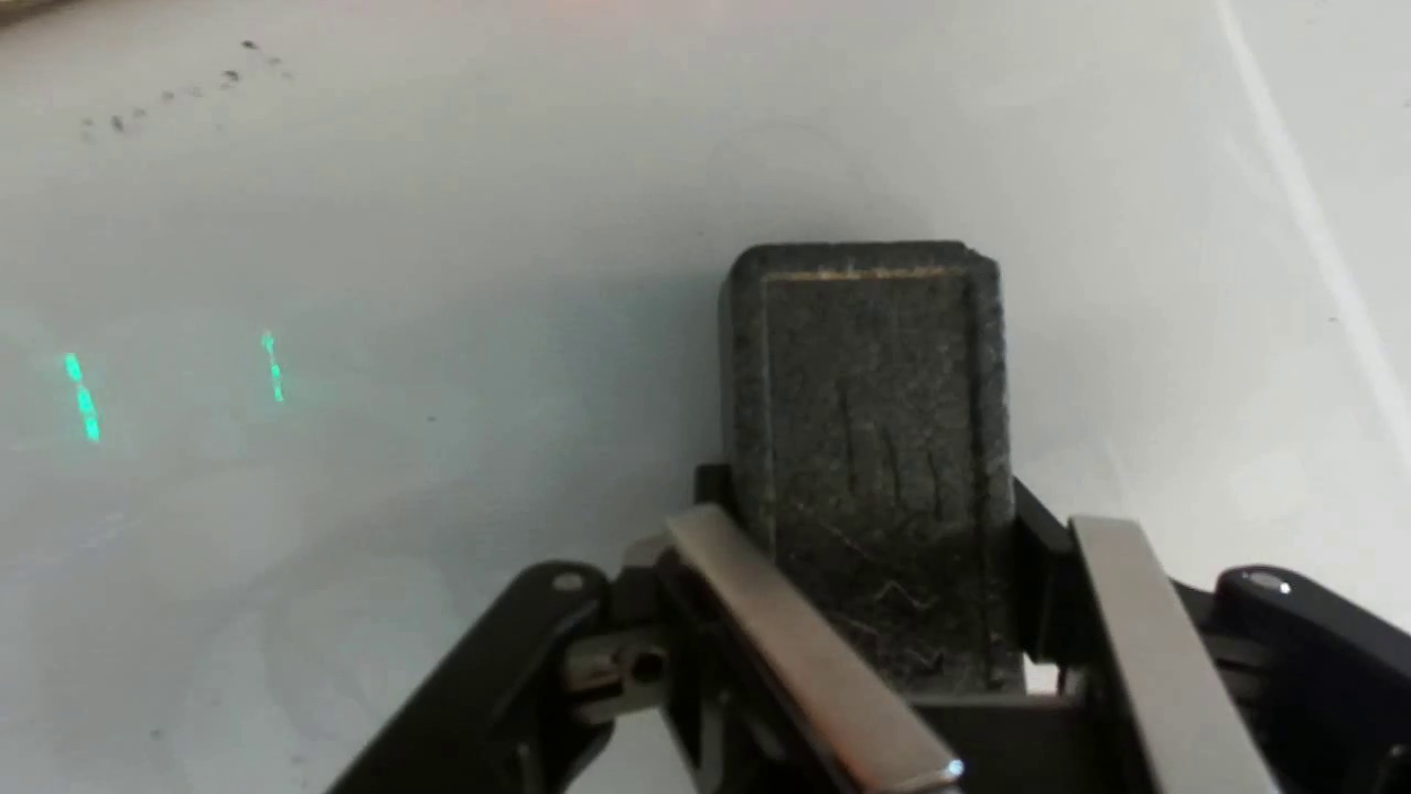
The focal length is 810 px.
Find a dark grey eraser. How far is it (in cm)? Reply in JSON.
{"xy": [872, 386], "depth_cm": 14.2}
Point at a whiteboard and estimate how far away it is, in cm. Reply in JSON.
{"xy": [497, 220], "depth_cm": 17.7}
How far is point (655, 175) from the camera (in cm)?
17.8
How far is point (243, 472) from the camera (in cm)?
17.3
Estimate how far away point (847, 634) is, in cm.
13.7
